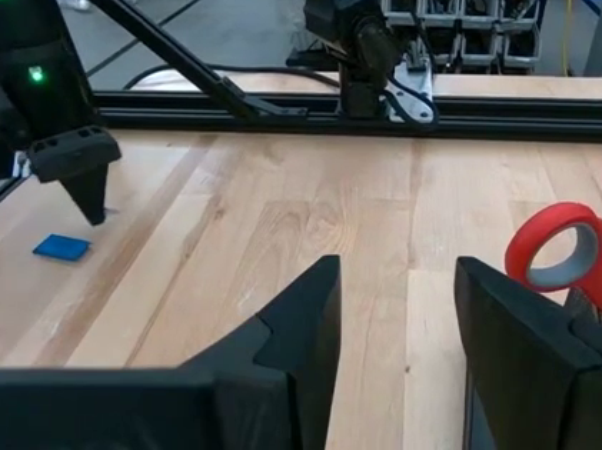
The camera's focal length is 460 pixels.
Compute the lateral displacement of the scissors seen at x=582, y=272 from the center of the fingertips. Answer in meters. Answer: 0.083 meters to the right
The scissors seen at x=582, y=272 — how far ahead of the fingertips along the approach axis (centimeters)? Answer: approx. 6.7 centimeters
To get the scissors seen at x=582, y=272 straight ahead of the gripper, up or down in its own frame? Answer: down
